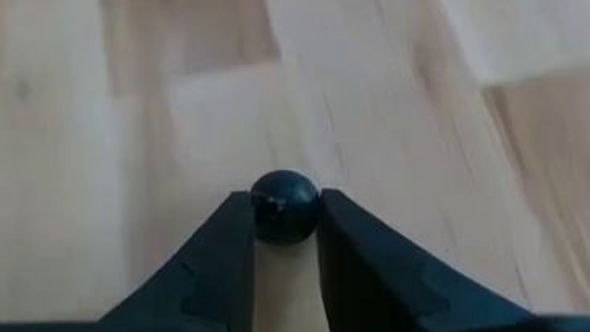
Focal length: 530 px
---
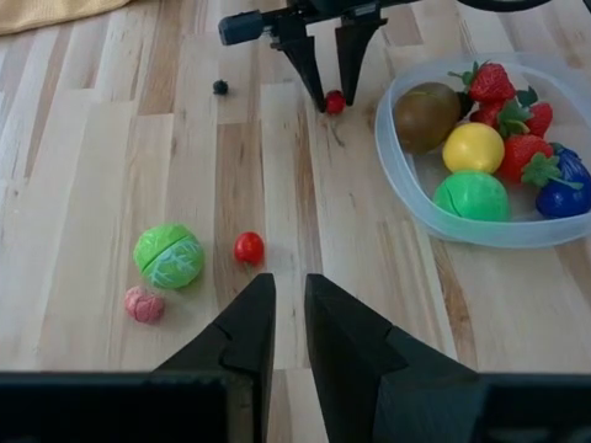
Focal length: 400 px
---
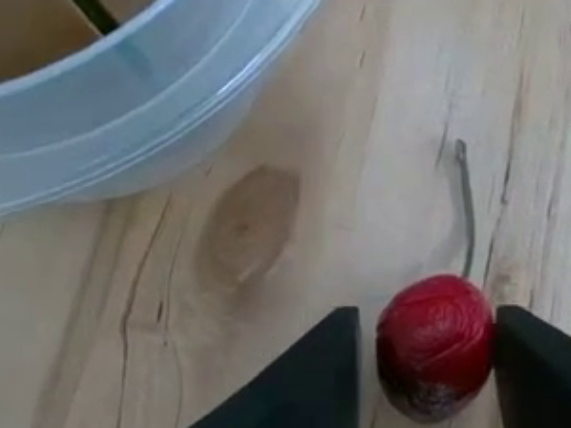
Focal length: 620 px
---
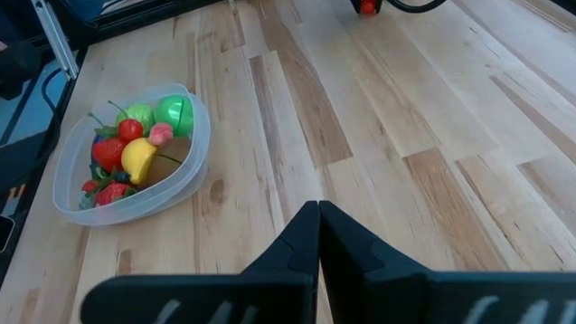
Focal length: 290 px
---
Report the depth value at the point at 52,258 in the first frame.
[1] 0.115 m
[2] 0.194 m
[1] 0.115 m
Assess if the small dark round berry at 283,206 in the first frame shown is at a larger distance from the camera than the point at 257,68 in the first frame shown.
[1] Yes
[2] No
[2] No
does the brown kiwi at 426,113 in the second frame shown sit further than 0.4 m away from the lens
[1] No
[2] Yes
[1] No
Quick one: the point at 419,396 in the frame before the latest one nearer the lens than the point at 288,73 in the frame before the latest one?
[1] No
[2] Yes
[2] Yes
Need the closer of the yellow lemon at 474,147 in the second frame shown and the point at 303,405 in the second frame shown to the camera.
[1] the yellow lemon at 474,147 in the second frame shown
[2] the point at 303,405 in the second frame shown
[2] the point at 303,405 in the second frame shown
